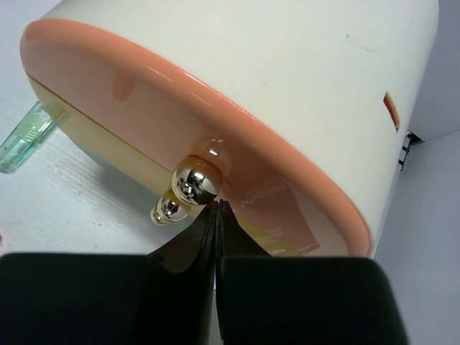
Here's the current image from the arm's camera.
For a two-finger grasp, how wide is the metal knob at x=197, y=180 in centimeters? 2.1 centimeters
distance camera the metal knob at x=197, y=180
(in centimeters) 11.9 centimeters
